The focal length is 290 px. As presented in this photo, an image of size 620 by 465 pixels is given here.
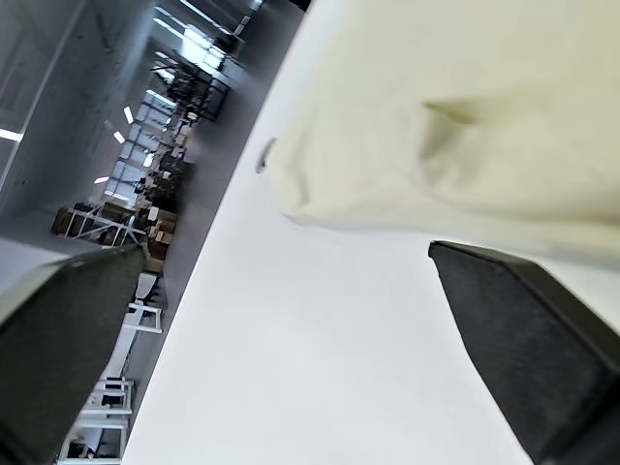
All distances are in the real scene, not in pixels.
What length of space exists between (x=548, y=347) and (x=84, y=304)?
98 millimetres

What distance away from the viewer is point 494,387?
7.0cm

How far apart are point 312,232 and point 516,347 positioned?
244mm

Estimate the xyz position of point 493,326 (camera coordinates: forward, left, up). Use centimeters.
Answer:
(6.8, -4.2, -1.9)

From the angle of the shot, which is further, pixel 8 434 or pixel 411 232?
pixel 411 232

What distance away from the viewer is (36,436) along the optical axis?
0.053m

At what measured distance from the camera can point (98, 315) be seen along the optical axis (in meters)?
0.074

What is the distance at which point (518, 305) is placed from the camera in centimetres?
6.0

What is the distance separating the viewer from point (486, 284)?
0.070 metres

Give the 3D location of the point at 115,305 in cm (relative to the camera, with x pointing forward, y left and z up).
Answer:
(8.1, 5.4, -1.7)

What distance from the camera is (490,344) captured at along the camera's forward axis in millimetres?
69

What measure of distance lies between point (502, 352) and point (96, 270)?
0.098m

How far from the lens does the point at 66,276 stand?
0.212 feet

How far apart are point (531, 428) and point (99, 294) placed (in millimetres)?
101

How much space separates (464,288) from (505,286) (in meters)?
0.016

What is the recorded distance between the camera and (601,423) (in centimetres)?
4.3

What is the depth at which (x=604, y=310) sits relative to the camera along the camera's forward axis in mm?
96

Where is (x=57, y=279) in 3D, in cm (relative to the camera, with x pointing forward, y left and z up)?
(6.2, 5.4, -0.7)

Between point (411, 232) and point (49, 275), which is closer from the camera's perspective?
point (49, 275)
